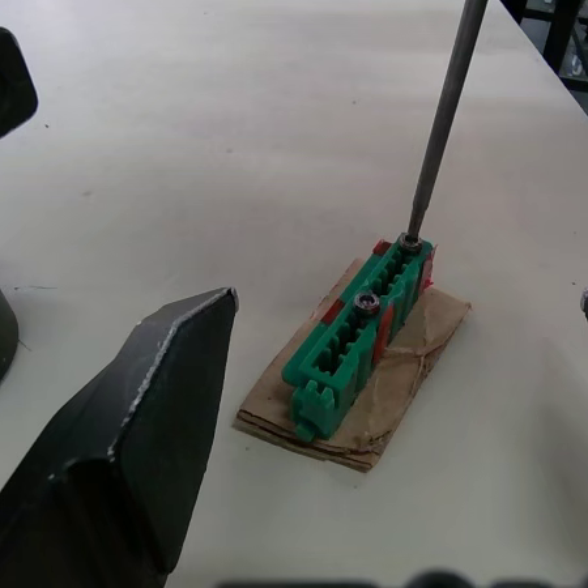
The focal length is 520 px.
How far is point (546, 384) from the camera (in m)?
0.10
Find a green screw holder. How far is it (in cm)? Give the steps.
Location: (328, 371)
Opposite edges: (325, 315), (382, 352)
Size in the image = sqrt((382 - 325)^2 + (352 - 315)^2) = 68 px
True size: about 1.3 cm
Distance from the camera = focal length * true size / size in the image = 520 * 1.3 / 68 = 9.9 cm
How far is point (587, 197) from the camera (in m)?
0.15
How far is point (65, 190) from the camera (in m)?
0.14
